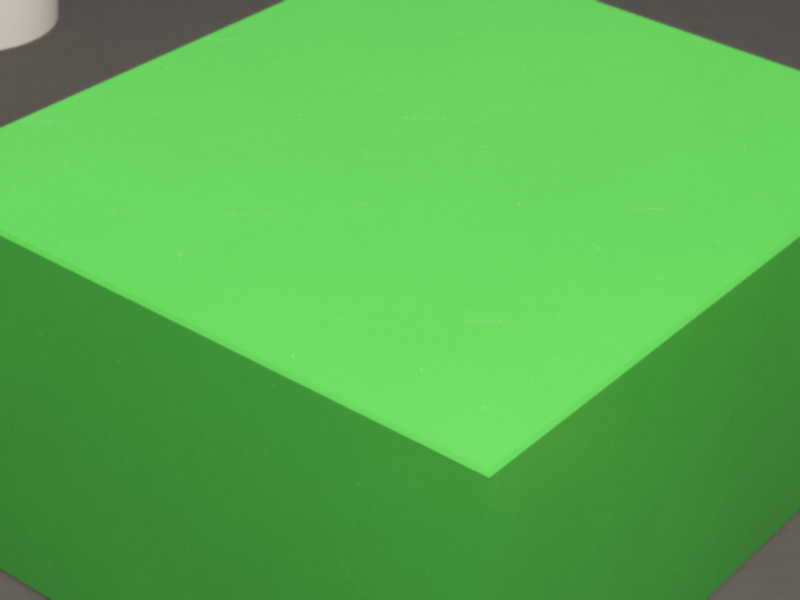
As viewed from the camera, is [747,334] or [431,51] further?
[431,51]

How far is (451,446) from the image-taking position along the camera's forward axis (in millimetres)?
349

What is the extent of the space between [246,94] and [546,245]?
8.8 centimetres

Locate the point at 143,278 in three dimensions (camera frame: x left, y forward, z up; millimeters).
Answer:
(49, 390, 4)

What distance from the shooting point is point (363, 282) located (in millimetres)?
393

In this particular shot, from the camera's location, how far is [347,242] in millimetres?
405

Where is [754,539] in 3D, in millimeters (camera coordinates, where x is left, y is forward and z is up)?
(-81, 467, -54)

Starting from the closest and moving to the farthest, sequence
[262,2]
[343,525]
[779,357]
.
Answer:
[343,525] < [779,357] < [262,2]

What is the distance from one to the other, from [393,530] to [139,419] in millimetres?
62

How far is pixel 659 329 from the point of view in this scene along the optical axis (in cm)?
38.5

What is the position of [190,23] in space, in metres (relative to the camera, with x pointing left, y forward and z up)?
(0.071, 0.700, 0.094)

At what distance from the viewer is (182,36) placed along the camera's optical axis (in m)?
0.691

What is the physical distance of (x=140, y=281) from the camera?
15.30 inches

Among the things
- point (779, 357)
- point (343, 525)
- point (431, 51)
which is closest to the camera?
point (343, 525)

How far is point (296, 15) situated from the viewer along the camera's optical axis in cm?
49.6

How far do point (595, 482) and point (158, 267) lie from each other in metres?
0.093

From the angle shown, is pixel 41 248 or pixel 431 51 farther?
pixel 431 51

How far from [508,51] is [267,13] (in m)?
0.060

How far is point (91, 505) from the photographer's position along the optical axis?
41.9cm

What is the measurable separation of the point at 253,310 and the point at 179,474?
0.125 feet

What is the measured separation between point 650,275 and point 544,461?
0.059m

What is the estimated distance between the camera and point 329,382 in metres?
0.363
